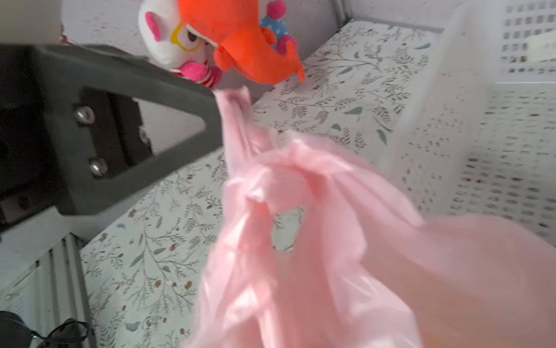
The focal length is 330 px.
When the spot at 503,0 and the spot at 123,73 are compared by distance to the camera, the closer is the spot at 123,73.
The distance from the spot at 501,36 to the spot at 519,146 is 135 millimeters.
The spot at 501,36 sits 415 millimeters from the camera.
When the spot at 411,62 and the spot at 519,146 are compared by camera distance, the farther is the spot at 411,62.
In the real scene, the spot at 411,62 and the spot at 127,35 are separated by 474 millimeters, point to point.
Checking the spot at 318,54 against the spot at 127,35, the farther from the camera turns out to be the spot at 318,54.
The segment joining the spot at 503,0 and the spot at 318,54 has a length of 360 millimeters.
